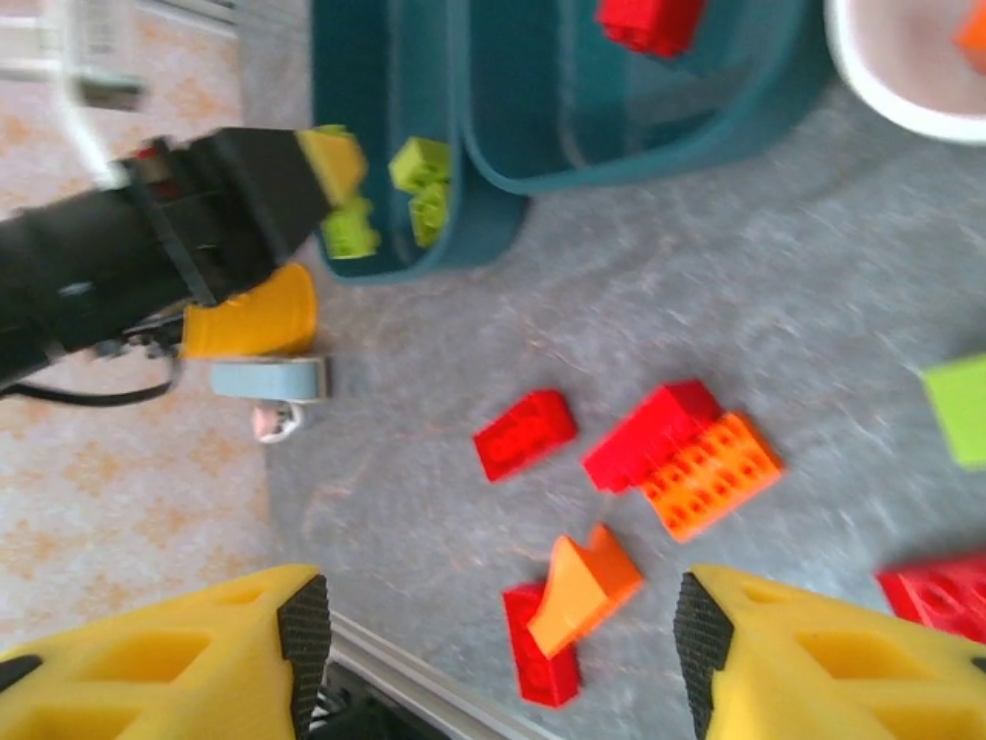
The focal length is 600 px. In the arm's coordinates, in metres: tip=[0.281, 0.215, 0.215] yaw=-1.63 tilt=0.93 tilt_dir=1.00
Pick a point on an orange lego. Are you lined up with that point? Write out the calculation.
Orange lego: at (584, 592)
Spot straight below the gripper: (904, 441)
Error right in the picture ≈ -0.127 m
Error up in the picture ≈ -0.090 m
Picture right, in the arm's axes = (cos(yaw), sin(yaw)) = (cos(-1.63), sin(-1.63)) = (-0.059, -0.998)
Picture up, in the arm's axes = (-sin(yaw), cos(yaw)) = (0.998, -0.059)
Move = error right · picture right + error up · picture up = -0.127 · (-0.059, -0.998) + (-0.090) · (0.998, -0.059) = (-0.082, 0.132) m
Goal = tip + move = (0.281, 0.215) + (-0.082, 0.132) = (0.199, 0.347) m
Length of the move = √((-0.082)² + 0.132²) = 0.155 m
Lined up (within 0.02 m)? 0.155 ≥ 0.02, so no
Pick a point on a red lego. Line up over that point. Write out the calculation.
Red lego: at (539, 665)
Spot straight below the gripper: (904, 441)
Error right in the picture ≈ -0.171 m
Error up in the picture ≈ -0.150 m
Picture right, in the arm's axes = (cos(yaw), sin(yaw)) = (cos(-1.63), sin(-1.63)) = (-0.059, -0.998)
Picture up, in the arm's axes = (-sin(yaw), cos(yaw)) = (0.998, -0.059)
Move = error right · picture right + error up · picture up = -0.171 · (-0.059, -0.998) + (-0.150) · (0.998, -0.059) = (-0.140, 0.180) m
Goal = tip + move = (0.281, 0.215) + (-0.140, 0.180) = (0.141, 0.395) m
Length of the move = √((-0.140)² + 0.180²) = 0.228 m
Already lined up (within 0.02 m)? 0.228 ≥ 0.02, so no
